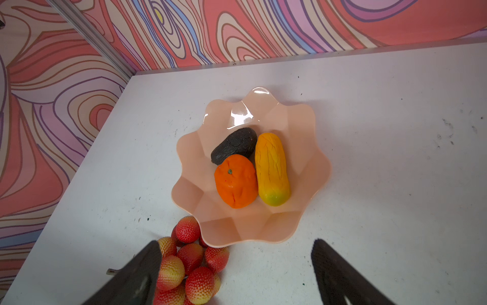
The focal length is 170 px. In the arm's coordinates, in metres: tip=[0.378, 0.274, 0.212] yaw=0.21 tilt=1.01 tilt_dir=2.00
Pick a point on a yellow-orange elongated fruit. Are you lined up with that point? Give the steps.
Yellow-orange elongated fruit: at (271, 169)
Where the gripper would land if lowered straight down: (277, 251)
Offset right in the picture ≈ 0.011 m (as if seen from straight overhead; perspective puts the point's pixel left of the landing spot)
Offset up in the picture ≈ 0.101 m
Picture right, in the arm's axes = (cos(yaw), sin(yaw)) = (cos(0.21), sin(0.21)) = (0.978, 0.208)
Picture up, in the arm's axes = (-sin(yaw), cos(yaw)) = (-0.208, 0.978)
Move = offset right · picture right + offset up · picture up = 0.011 · (0.978, 0.208) + 0.101 · (-0.208, 0.978) = (-0.010, 0.101) m
New position = tip + move = (0.378, 0.274) + (-0.010, 0.101) = (0.368, 0.375) m
Distance to move = √((-0.010)² + 0.101²) = 0.101 m
Lined up (within 0.02 m)? 0.101 ≥ 0.02, so no
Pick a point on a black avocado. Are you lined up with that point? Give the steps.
Black avocado: at (233, 145)
Where the gripper would land if lowered straight down: (277, 251)
Offset right in the picture ≈ -0.050 m
Offset up in the picture ≈ 0.153 m
Picture right, in the arm's axes = (cos(yaw), sin(yaw)) = (cos(0.21), sin(0.21)) = (0.978, 0.208)
Picture up, in the arm's axes = (-sin(yaw), cos(yaw)) = (-0.208, 0.978)
Move = offset right · picture right + offset up · picture up = -0.050 · (0.978, 0.208) + 0.153 · (-0.208, 0.978) = (-0.081, 0.139) m
New position = tip + move = (0.378, 0.274) + (-0.081, 0.139) = (0.297, 0.413) m
Distance to move = √((-0.081)² + 0.139²) = 0.161 m
Lined up (within 0.02 m)? 0.161 ≥ 0.02, so no
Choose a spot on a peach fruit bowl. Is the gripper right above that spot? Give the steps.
Peach fruit bowl: at (237, 232)
Where the gripper would land if lowered straight down: (277, 251)
Offset right in the picture ≈ -0.049 m
Offset up in the picture ≈ 0.023 m
Picture right, in the arm's axes = (cos(yaw), sin(yaw)) = (cos(0.21), sin(0.21)) = (0.978, 0.208)
Picture up, in the arm's axes = (-sin(yaw), cos(yaw)) = (-0.208, 0.978)
Move = offset right · picture right + offset up · picture up = -0.049 · (0.978, 0.208) + 0.023 · (-0.208, 0.978) = (-0.053, 0.012) m
New position = tip + move = (0.378, 0.274) + (-0.053, 0.012) = (0.325, 0.286) m
Distance to move = √((-0.053)² + 0.012²) = 0.054 m
Lined up (within 0.02 m)? 0.054 ≥ 0.02, so no
